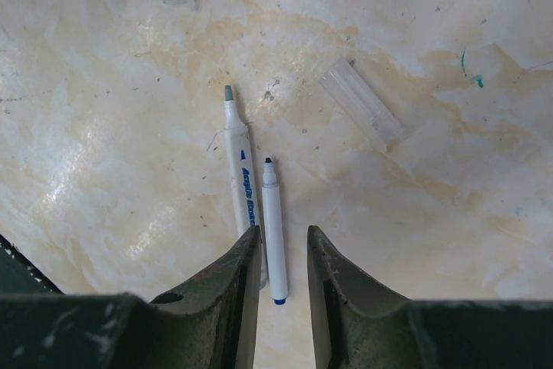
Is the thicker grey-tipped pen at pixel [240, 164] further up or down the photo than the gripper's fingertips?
In the photo, the thicker grey-tipped pen at pixel [240, 164] appears further up.
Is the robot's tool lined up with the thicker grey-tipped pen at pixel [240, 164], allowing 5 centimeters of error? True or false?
True
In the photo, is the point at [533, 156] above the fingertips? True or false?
True.
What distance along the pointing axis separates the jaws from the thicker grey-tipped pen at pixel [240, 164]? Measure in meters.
0.035 meters from the fingertips.
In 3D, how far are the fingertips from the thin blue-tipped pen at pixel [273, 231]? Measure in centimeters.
About 3.2 centimeters from the thin blue-tipped pen at pixel [273, 231].
